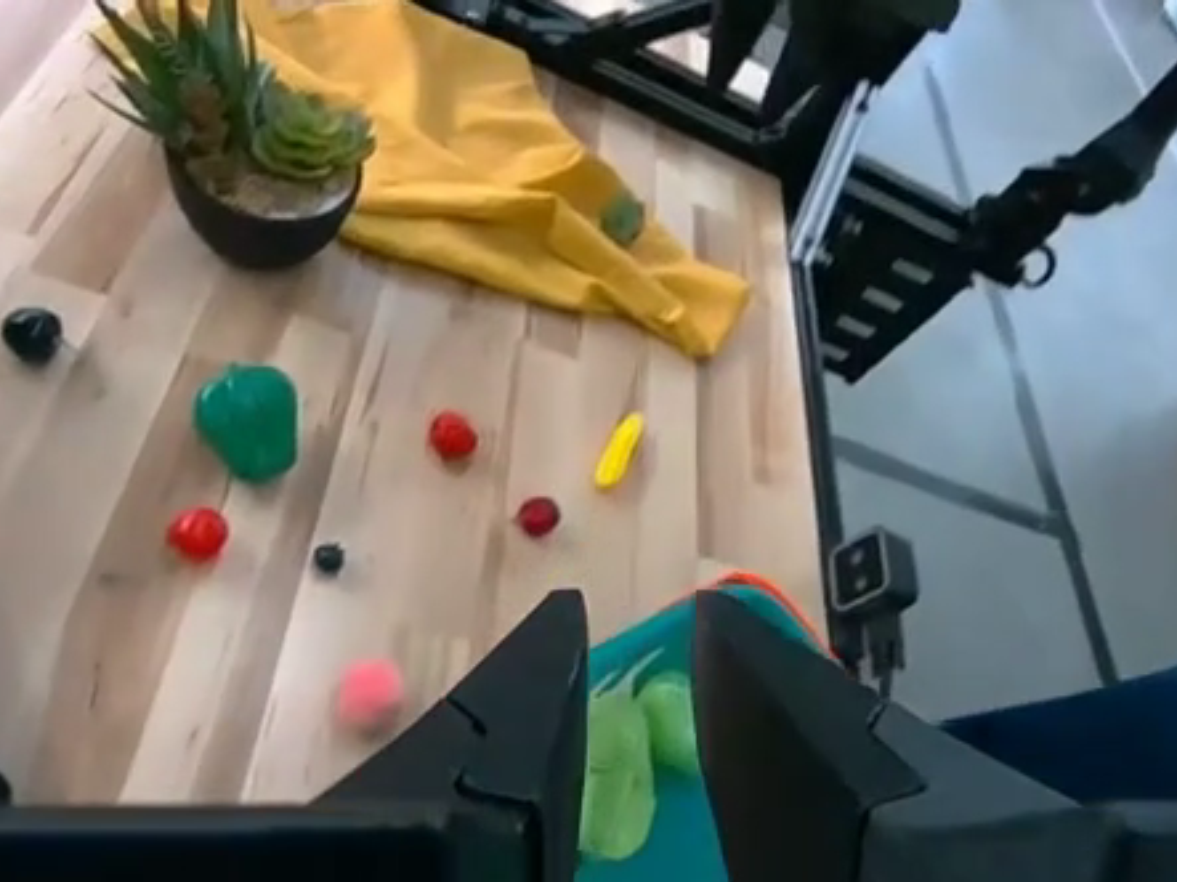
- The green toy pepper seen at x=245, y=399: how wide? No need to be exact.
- 5 cm
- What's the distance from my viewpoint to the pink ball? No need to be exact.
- 38 cm
